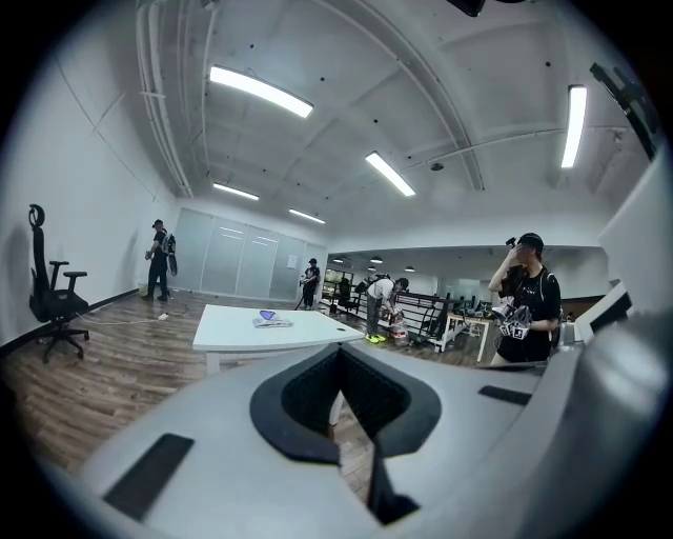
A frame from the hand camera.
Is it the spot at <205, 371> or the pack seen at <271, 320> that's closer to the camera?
the pack seen at <271, 320>

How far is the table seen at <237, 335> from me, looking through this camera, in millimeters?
603 millimeters

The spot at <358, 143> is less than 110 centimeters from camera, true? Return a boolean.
false

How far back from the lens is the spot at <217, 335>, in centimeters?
54.4 centimeters

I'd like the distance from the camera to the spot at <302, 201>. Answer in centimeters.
518.2 centimeters

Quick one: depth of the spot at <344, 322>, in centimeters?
390.4 centimeters

